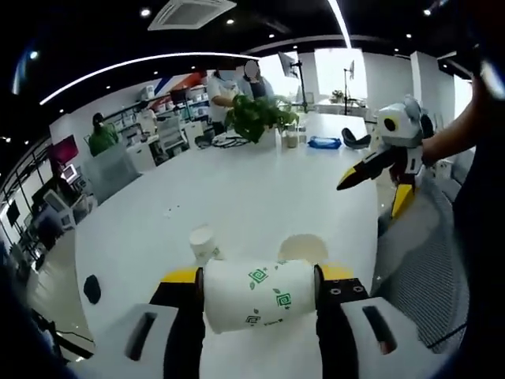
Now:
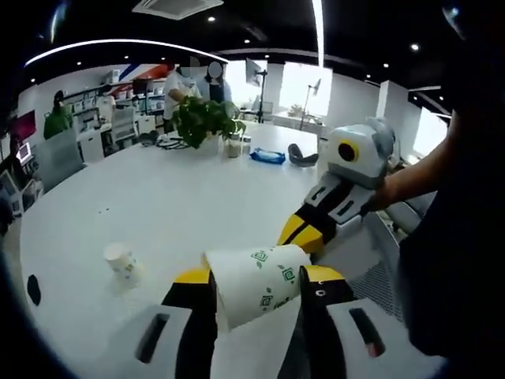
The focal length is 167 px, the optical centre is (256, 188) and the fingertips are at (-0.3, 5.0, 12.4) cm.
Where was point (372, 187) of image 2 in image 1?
[413, 146]
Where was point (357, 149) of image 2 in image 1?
[397, 122]
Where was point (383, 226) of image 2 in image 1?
[438, 189]
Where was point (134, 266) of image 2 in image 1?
[219, 250]
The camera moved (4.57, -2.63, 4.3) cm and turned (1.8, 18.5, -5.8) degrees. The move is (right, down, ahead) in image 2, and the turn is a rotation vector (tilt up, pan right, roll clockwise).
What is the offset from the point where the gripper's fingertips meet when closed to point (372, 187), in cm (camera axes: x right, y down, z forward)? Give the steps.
Match in image 1: (413, 146)
Lens distortion: too large to triangulate
Estimated depth ~ 16.5 cm
Right of the camera ~ 13.9 cm
Down from the camera ~ -0.2 cm
Offset = (right, down, depth) - fingertips = (13.9, -0.2, 16.5) - (-0.3, 5.0, 12.4) = (14.2, -5.2, 4.1) cm
Would closing now pinch that exact spot? no
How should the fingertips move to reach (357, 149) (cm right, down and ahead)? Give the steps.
Match in image 1: (397, 122)
Lens distortion: too large to triangulate
Estimated depth ~ 15.4 cm
Right of the camera ~ 10.9 cm
Down from the camera ~ -4.2 cm
Offset = (right, down, depth) - fingertips = (10.9, -4.2, 15.4) - (-0.3, 5.0, 12.4) = (11.2, -9.2, 3.0) cm
Would closing now pinch that exact spot? no
